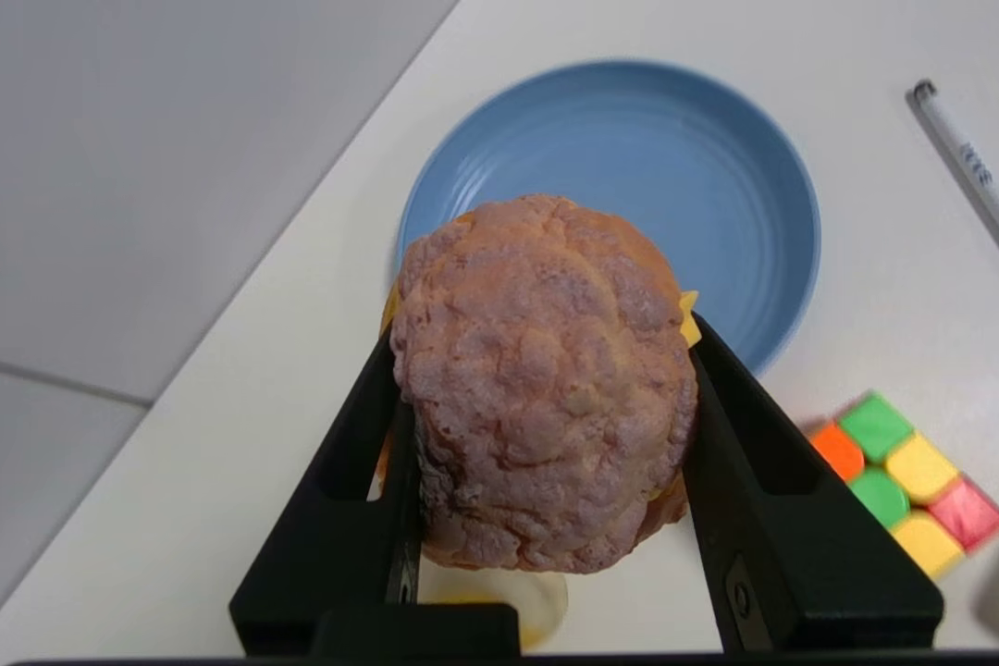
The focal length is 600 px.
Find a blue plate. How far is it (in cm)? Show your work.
Pixel: (626, 135)
Edge pixels: (448, 136), (819, 252)
Size in the image = sqrt((819 - 448)^2 + (252 - 136)^2) = 389 px
Actual size ≈ 19.4 cm
Depth = focal length * actual size / size in the image = 600 * 19.4 / 389 = 29.9 cm
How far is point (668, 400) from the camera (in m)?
0.098
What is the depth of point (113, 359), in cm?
32.0
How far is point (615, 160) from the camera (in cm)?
31.8
